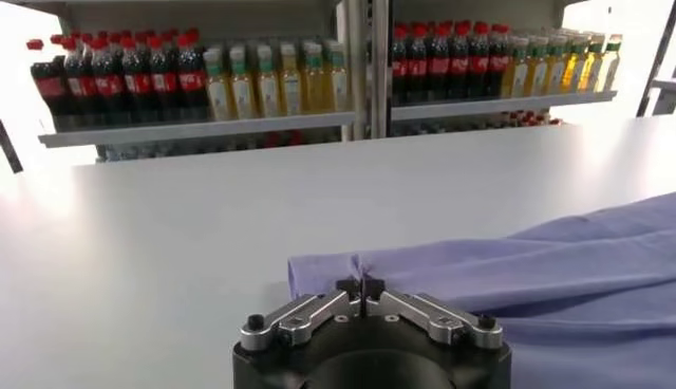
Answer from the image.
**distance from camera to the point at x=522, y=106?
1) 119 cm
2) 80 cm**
1

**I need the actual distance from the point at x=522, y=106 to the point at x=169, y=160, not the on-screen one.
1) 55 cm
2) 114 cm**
2

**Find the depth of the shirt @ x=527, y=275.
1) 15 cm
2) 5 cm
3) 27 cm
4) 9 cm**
3

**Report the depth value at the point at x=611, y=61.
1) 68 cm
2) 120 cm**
2

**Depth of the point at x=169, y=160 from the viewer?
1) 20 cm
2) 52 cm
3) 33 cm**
2

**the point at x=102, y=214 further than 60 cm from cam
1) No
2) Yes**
1

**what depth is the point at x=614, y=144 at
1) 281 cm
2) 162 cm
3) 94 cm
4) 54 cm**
4

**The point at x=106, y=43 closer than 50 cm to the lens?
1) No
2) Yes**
1

